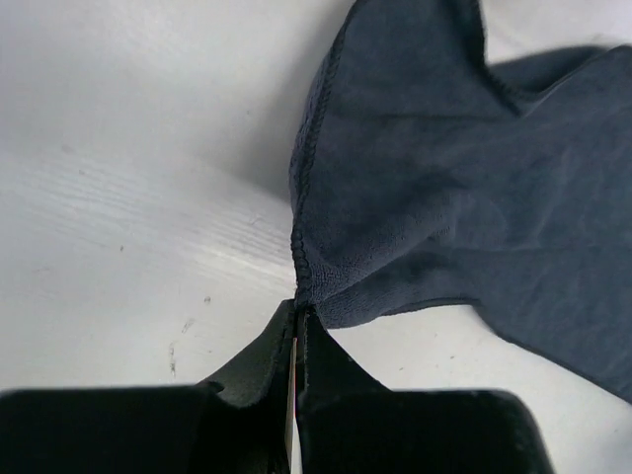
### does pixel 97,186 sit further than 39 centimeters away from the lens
nope

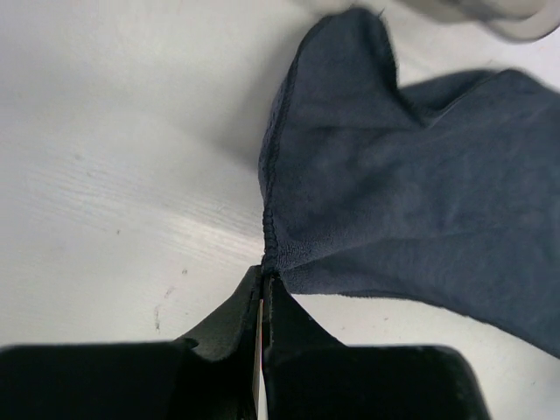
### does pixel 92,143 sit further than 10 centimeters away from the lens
yep

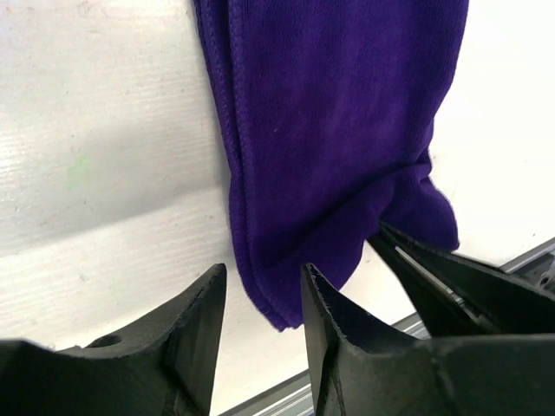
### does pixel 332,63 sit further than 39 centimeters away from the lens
nope

